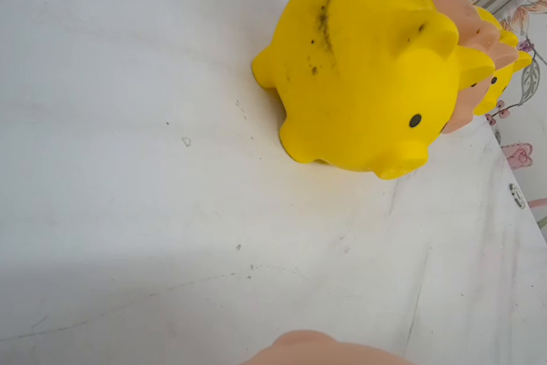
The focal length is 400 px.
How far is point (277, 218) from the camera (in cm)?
21.0
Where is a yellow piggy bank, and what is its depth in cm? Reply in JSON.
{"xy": [366, 68], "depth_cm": 19.0}
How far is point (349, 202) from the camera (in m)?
0.27
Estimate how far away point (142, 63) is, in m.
0.19
